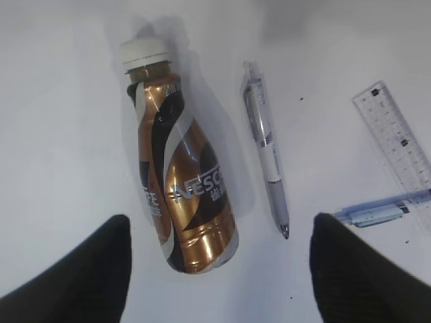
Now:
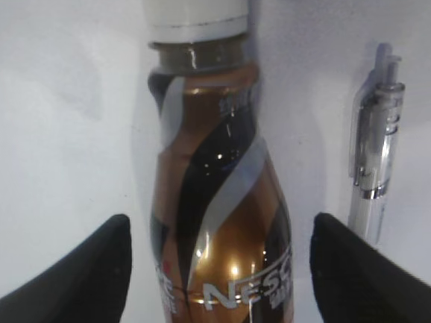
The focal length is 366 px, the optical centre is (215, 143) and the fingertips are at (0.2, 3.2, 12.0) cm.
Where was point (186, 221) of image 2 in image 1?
[157, 154]
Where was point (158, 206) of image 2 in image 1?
[141, 153]
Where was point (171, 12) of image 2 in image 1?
[133, 54]
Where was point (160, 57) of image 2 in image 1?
[131, 77]
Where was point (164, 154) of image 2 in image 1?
[140, 125]
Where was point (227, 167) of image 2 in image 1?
[172, 121]
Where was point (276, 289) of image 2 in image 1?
[212, 188]
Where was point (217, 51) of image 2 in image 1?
[157, 68]
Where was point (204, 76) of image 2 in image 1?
[153, 79]
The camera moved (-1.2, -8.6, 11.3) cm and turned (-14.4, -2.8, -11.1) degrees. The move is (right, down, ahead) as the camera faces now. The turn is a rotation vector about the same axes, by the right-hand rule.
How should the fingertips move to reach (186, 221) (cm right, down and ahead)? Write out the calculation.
Match in image 1: (157, 154)
Lens distortion: small
Corrected for the turn = (157, 154) rotated by (14.4, 2.8, 11.1) degrees = (182, 51)
Shift in y = 51 - 221 = -170 px
Pixels from centre = 51 - 143 = -92 px
Depth = (focal length · move down - pixels from centre · move ahead) / shift = (366 · (-8.6) - (-92) · 11.3) / (-170) = (-3147.6 - (-1039.6)) / (-170) = -2108 / (-170) = 12.4 cm
Right of the camera = (x - centre x) · depth / focal length = (186 - 215) · 12.4 / 366 = -1.0 cm
Down from the camera = (y - centre y) · depth / focal length = (221 - 143) · 12.4 / 366 = 2.6 cm
Offset = (right, down, depth) - fingertips = (-1.0, 2.6, 12.4) - (0.2, 3.2, 12.0) = (-1.2, -0.6, 0.4) cm
Between the fingers? maybe
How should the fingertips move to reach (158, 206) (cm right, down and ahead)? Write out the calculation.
Match in image 1: (141, 153)
Lens distortion: small
Corrected for the turn = (141, 153) rotated by (14.4, 2.8, 11.1) degrees = (166, 47)
Shift in y = 47 - 206 = -159 px
Pixels from centre = 47 - 143 = -96 px
Depth = (focal length · move down - pixels from centre · move ahead) / shift = (366 · (-8.6) - (-96) · 11.3) / (-159) = (-3147.6 - (-1084.8)) / (-159) = -2062.8 / (-159) = 13.0 cm
Right of the camera = (x - centre x) · depth / focal length = (158 - 215) · 13.0 / 366 = -2.0 cm
Down from the camera = (y - centre y) · depth / focal length = (206 - 143) · 13.0 / 366 = 2.2 cm
Offset = (right, down, depth) - fingertips = (-2.0, 2.2, 13.0) - (0.2, 3.2, 12.0) = (-2.2, -1.0, 1.0) cm
Between the fingers? maybe
